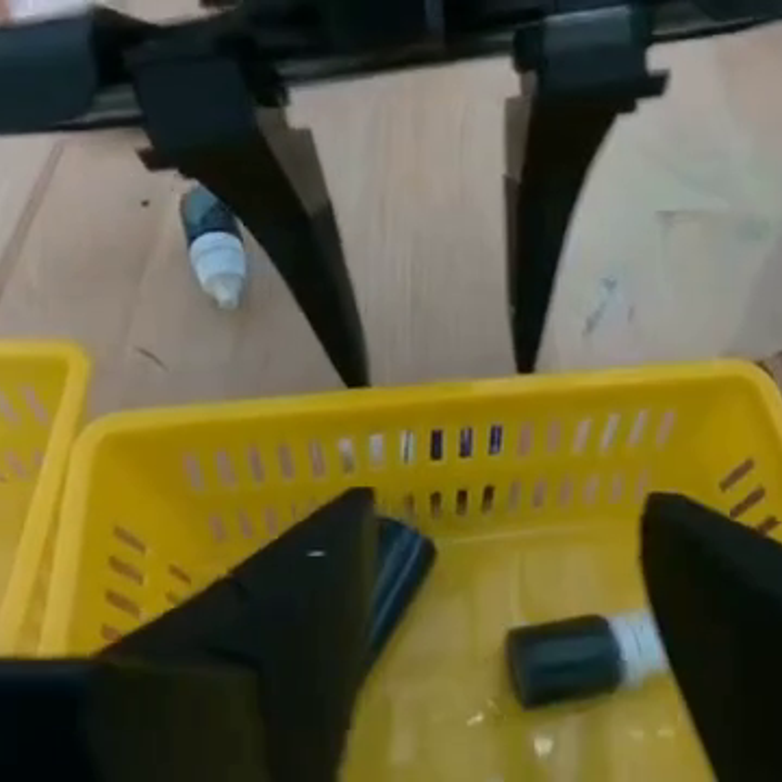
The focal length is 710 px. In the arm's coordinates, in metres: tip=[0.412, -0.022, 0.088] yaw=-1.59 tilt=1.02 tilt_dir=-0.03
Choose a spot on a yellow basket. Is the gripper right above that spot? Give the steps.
Yellow basket: at (518, 463)
Spot straight below the gripper: (474, 671)
Offset right in the image ~ 0.010 m
Offset up in the image ~ 0.041 m
Image right, in the arm's axes = (cos(yaw), sin(yaw)) = (cos(-1.59), sin(-1.59)) = (-0.019, -1.000)
Image up, in the arm's axes = (-sin(yaw), cos(yaw)) = (1.000, -0.019)
Move = offset right * image right + offset up * image up = 0.010 * (-0.019, -1.000) + 0.041 * (1.000, -0.019) = (0.041, -0.011) m
New position = tip + move = (0.412, -0.022) + (0.041, -0.011) = (0.453, -0.033) m
Distance to move = sqrt(0.041**2 + (-0.011)**2) = 0.042 m
Lined up (within 0.02 m)? 0.042 >= 0.02, so no
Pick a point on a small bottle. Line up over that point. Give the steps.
Small bottle: at (587, 654)
Spot straight below the gripper: (474, 671)
Offset right in the image ~ 0.026 m
Offset up in the image ~ 0.001 m
Image right, in the arm's axes = (cos(yaw), sin(yaw)) = (cos(-1.59), sin(-1.59)) = (-0.019, -1.000)
Image up, in the arm's axes = (-sin(yaw), cos(yaw)) = (1.000, -0.019)
Move = offset right * image right + offset up * image up = 0.026 * (-0.019, -1.000) + 0.001 * (1.000, -0.019) = (0.001, -0.026) m
New position = tip + move = (0.412, -0.022) + (0.001, -0.026) = (0.413, -0.048) m
Distance to move = sqrt(0.001**2 + (-0.026)**2) = 0.026 m
Lined up to begin with (within 0.02 m)? 0.026 >= 0.02, so no
